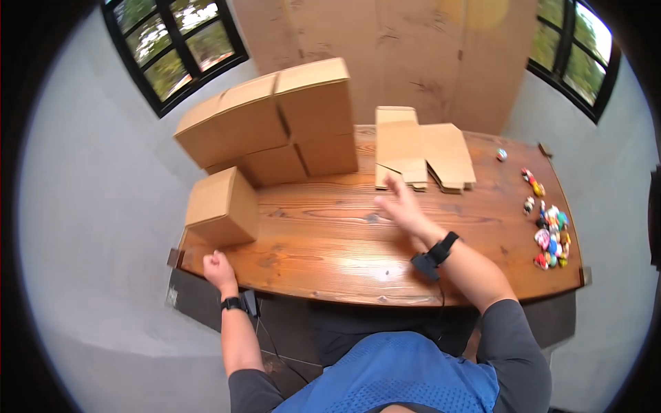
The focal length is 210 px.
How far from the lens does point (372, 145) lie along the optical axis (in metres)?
0.663

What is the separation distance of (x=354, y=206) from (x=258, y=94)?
37.7 centimetres

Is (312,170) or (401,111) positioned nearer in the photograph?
(312,170)

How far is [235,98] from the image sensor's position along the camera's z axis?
0.394 metres

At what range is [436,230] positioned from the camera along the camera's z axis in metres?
0.373

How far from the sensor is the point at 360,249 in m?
0.508

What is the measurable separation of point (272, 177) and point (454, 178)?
20.76 inches

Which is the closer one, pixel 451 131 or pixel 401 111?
pixel 451 131

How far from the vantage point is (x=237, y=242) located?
543mm

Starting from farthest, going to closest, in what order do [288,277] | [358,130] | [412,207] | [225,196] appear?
[358,130] > [288,277] > [225,196] > [412,207]

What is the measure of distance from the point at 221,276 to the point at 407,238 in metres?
0.481

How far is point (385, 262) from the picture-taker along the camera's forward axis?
484mm

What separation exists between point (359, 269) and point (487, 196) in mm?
426

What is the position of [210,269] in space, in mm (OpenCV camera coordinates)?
(-339, 134, 448)

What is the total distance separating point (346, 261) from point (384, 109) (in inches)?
23.46

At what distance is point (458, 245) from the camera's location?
13.98 inches

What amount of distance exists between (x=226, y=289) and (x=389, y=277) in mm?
398

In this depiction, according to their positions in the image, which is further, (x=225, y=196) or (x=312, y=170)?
(x=312, y=170)

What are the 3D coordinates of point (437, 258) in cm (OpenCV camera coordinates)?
(18.7, 8.2, 38.7)

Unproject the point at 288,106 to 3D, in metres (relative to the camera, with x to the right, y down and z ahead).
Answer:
(-0.122, -0.245, 0.411)

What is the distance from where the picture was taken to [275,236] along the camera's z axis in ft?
1.822

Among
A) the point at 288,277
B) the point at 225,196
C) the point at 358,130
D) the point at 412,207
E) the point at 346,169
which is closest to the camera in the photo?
the point at 412,207

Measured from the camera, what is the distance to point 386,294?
0.446m
